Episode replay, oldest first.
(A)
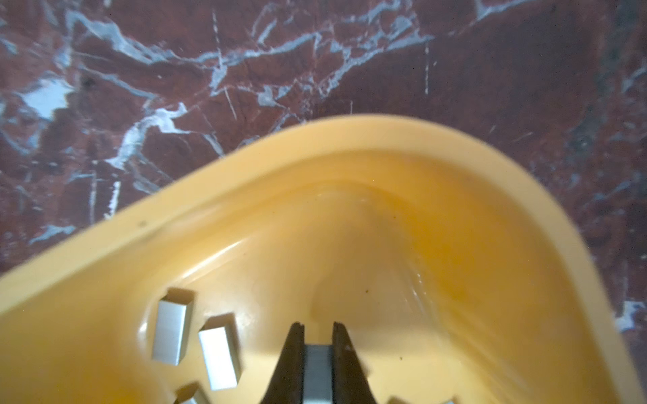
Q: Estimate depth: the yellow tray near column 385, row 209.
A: Around 0.103 m
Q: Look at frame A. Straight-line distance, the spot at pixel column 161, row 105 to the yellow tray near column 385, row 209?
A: Around 0.110 m
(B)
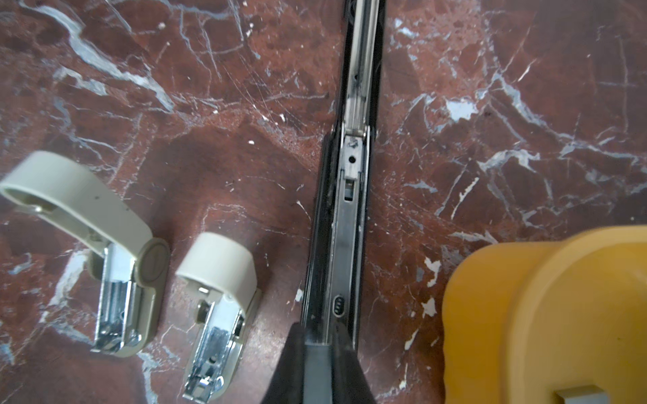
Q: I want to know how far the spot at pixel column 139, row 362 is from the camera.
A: Around 0.139 m
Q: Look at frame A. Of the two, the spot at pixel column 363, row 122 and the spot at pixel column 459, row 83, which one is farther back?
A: The spot at pixel column 459, row 83
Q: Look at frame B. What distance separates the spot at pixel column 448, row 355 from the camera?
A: Around 0.128 m
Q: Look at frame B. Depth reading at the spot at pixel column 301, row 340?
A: Around 0.082 m
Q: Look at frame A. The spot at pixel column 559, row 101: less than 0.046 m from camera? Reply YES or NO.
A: NO
